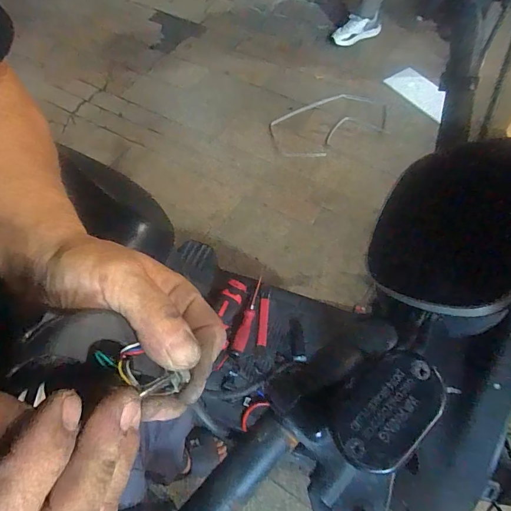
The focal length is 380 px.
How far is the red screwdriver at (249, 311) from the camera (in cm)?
89.6
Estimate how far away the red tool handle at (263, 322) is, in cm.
90.4
